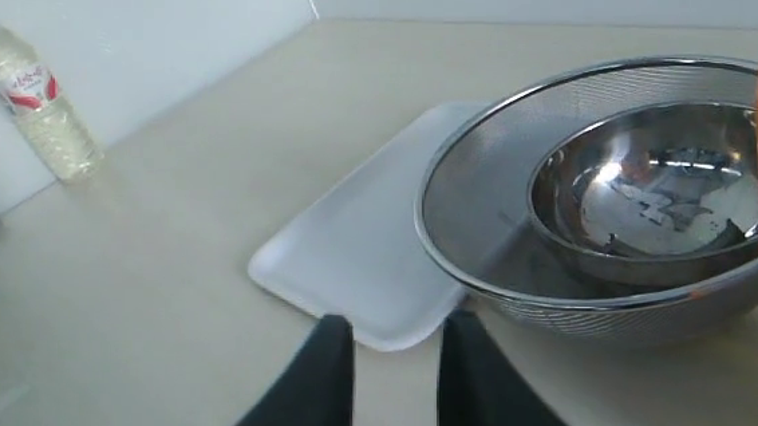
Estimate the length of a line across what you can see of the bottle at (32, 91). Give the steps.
True size ~ 6.1 cm
Endpoints: (8, 109), (53, 76)
Apparent size = sqrt((53 - 8)**2 + (109 - 76)**2) = 56 px
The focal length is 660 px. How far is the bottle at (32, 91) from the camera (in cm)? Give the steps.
Distance = focal length * true size / apparent size = 660 * 6.1 / 56 = 71.9 cm
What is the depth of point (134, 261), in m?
0.613
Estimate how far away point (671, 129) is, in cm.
38.7
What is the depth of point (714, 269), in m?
0.289
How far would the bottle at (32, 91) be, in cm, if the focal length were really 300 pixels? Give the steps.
Distance = focal length * true size / apparent size = 300 * 6.1 / 56 = 32.7 cm
